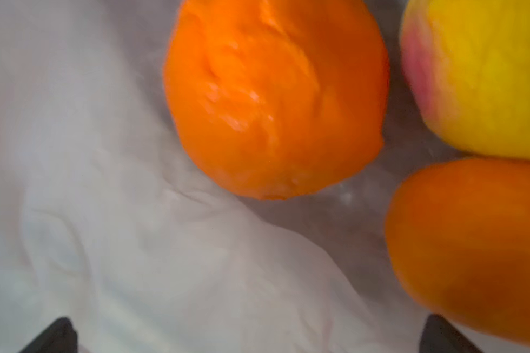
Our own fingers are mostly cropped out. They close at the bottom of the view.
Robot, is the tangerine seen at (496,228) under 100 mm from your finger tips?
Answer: yes
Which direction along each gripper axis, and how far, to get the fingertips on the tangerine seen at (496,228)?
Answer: right 64 mm / up 23 mm / forward 12 mm
